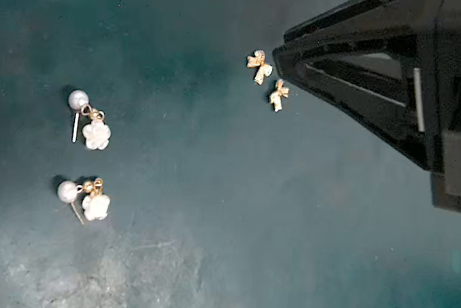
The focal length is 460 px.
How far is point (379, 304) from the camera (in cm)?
28.8
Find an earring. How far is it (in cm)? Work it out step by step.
Pixel: (96, 131)
Opposite edges: (87, 94), (92, 149)
Size in the image = √((92 - 87)² + (149 - 94)²) = 55 px
Physical size ≈ 2.1 cm
Distance = focal length × physical size / size in the image = 460 × 2.1 / 55 = 17.6 cm
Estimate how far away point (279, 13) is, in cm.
25.0
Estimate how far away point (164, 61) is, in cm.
20.8
